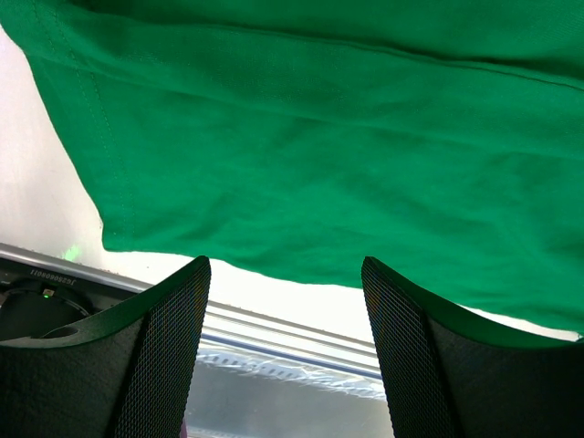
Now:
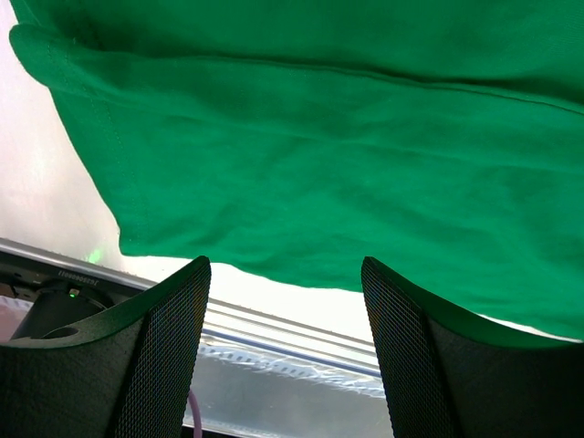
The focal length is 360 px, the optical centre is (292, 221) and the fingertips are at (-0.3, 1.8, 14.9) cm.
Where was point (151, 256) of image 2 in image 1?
[137, 252]
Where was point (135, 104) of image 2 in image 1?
[130, 77]
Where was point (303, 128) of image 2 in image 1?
[313, 109]
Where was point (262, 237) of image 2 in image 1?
[259, 230]
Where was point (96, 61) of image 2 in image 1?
[89, 23]
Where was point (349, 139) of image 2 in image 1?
[360, 121]
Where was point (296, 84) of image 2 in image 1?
[309, 59]
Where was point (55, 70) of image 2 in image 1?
[39, 32]
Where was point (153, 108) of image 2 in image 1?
[150, 82]
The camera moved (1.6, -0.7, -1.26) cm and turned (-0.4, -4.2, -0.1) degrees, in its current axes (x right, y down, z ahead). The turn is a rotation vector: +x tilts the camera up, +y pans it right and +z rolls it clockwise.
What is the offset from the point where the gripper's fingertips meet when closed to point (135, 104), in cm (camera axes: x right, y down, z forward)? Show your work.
Match in image 1: (130, 77)
Lens distortion: small
Corrected for the turn = (130, 77) rotated by (0.4, 4.2, 0.1) degrees = (161, 78)
Disparity in x = 161 − 135 = 26 px
Pixels from centre = 161 − 292 = -131 px
Depth = (focal length × move right − pixels from centre × move ahead) ÷ disparity = (360 × 1.6 − (-131) × (-1.26)) ÷ 26 = (576 − 165.06) ÷ 26 = 410.94 ÷ 26 = 15.8 cm
Right of the camera = (x − centre x) × depth ÷ focal length = (135 − 292) × 15.8 ÷ 360 = -6.9 cm
Down from the camera = (y − centre y) × depth ÷ focal length = (104 − 221) × 15.8 ÷ 360 = -5.1 cm
Offset = (right, down, depth) − fingertips = (-6.9, -5.1, 15.8) − (-0.3, 1.8, 14.9) = (-6.6, -6.9, 0.9) cm
Would closing now pinch that exact spot? no
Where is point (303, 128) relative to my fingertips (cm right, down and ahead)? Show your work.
Match in image 1: (313, 109)
Lens distortion: small
Corrected for the turn = (313, 109) rotated by (0.4, 4.2, 0.1) degrees = (340, 105)
Disparity in x = 340 − 303 = 37 px
Pixels from centre = 340 − 292 = 48 px
Depth = (focal length × move right − pixels from centre × move ahead) ÷ disparity = (360 × 1.6 − 48 × (-1.26)) ÷ 37 = (576 − (-60.48)) ÷ 37 = 636.48 ÷ 37 = 17.2 cm
Right of the camera = (x − centre x) × depth ÷ focal length = (303 − 292) × 17.2 ÷ 360 = 0.5 cm
Down from the camera = (y − centre y) × depth ÷ focal length = (128 − 221) × 17.2 ÷ 360 = -4.4 cm
Offset = (right, down, depth) − fingertips = (0.5, -4.4, 17.2) − (-0.3, 1.8, 14.9) = (0.8, -6.2, 2.3) cm
Would closing now pinch that exact spot? no
